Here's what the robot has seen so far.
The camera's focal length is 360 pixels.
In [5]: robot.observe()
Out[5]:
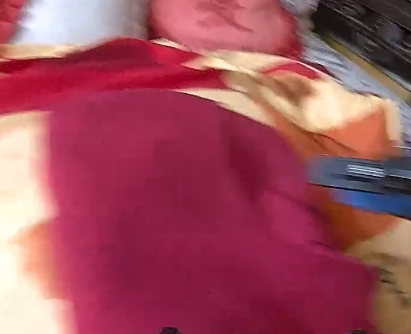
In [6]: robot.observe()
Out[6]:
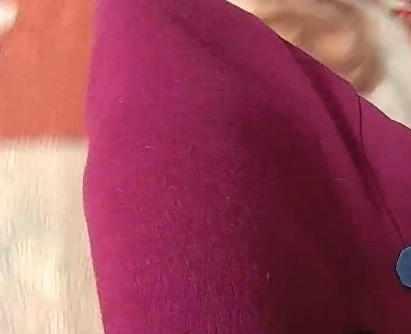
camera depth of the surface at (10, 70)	9 inches
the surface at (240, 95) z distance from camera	4 inches
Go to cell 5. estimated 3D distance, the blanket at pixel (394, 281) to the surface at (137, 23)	29 inches
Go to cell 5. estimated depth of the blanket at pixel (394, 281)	12 inches
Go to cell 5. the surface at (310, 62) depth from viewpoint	33 inches
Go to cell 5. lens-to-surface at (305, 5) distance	42 inches
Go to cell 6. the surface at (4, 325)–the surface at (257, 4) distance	12 inches
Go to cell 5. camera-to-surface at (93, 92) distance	14 inches
